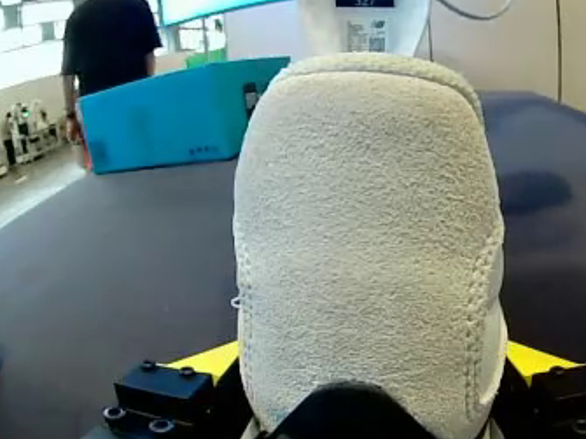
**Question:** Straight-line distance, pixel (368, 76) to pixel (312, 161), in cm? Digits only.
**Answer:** 1.9

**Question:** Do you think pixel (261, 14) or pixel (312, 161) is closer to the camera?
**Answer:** pixel (312, 161)

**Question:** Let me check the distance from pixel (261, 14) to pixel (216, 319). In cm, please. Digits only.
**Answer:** 278.2

